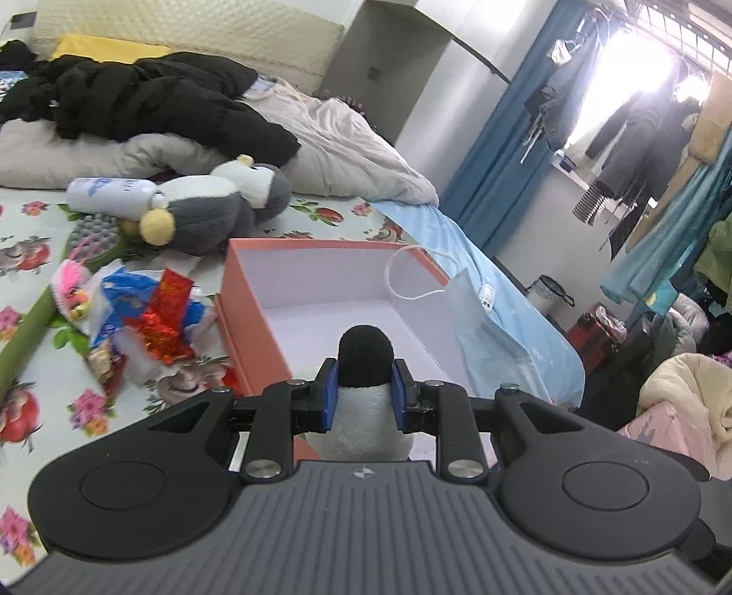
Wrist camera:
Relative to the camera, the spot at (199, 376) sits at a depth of 14.0 in.
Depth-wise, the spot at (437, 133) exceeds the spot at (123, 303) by 69.5 in.
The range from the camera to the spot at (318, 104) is 47.2 in.
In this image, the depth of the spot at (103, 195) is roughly 14.9 in.
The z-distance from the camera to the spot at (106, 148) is 19.6 in.
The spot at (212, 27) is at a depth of 48.9 in.
